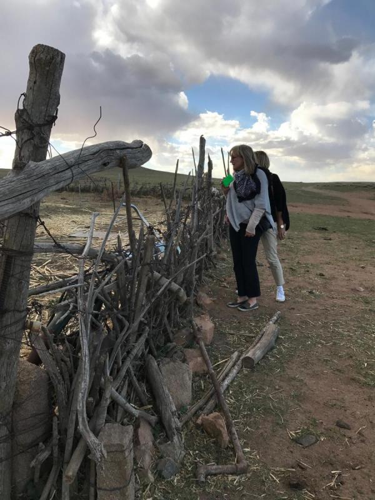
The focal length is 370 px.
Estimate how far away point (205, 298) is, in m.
4.098
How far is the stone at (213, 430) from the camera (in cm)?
222.5
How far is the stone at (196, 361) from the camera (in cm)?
289.5
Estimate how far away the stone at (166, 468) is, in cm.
199.1
